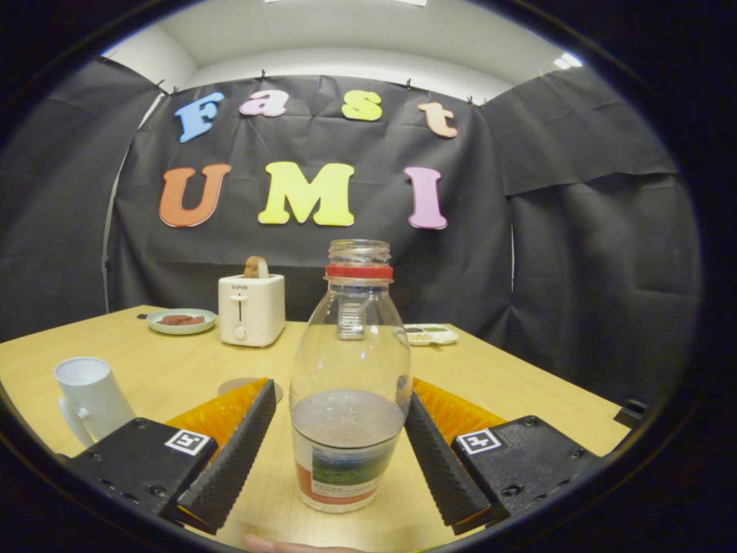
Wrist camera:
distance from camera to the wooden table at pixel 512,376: 0.381 m.
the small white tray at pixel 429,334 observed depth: 0.614 m.
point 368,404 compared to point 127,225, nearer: Point 368,404.
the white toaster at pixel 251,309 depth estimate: 0.465 m.
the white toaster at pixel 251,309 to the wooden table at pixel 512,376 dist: 0.538 m.
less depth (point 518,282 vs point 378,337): Point 378,337.
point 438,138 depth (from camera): 0.961 m.
